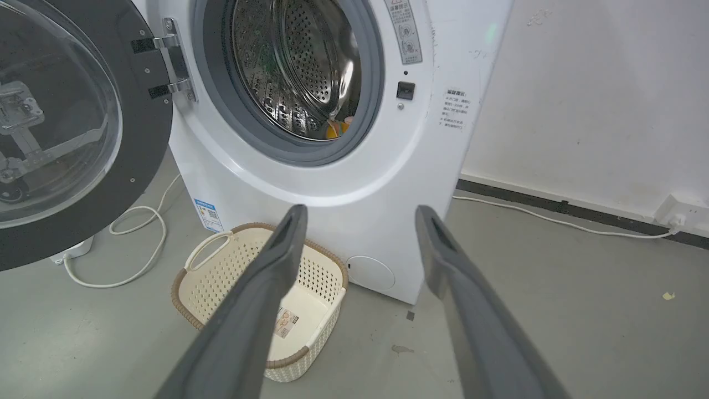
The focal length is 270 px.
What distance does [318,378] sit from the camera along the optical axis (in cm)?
51.4

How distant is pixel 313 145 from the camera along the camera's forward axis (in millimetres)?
543

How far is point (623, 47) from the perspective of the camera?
24.04 inches

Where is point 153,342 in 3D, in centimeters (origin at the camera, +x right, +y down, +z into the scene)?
(-41.6, 30.1, 54.7)

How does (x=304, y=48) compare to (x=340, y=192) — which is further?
(x=304, y=48)

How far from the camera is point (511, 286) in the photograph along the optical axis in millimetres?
682

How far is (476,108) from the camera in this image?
12.78 inches

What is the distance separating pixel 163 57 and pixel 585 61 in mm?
940

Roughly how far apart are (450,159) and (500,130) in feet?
1.894

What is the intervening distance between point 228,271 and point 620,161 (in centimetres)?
109.4

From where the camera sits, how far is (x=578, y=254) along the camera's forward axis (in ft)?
2.514

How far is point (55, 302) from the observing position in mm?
605

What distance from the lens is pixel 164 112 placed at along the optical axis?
1.557 ft

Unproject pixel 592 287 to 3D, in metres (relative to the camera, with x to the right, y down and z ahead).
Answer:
(0.628, 0.233, 0.681)

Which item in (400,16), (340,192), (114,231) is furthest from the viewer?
(114,231)

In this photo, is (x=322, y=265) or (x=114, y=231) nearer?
(x=322, y=265)

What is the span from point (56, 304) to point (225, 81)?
2.198 feet

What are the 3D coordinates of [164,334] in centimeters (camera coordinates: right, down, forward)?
(-40.0, 29.1, 56.0)

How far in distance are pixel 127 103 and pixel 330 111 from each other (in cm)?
53.3

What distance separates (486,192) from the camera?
952 millimetres

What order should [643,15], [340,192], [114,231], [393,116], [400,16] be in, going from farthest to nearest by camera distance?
[114,231], [643,15], [340,192], [393,116], [400,16]

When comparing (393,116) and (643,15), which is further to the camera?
(643,15)

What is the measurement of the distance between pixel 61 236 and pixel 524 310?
92.1cm
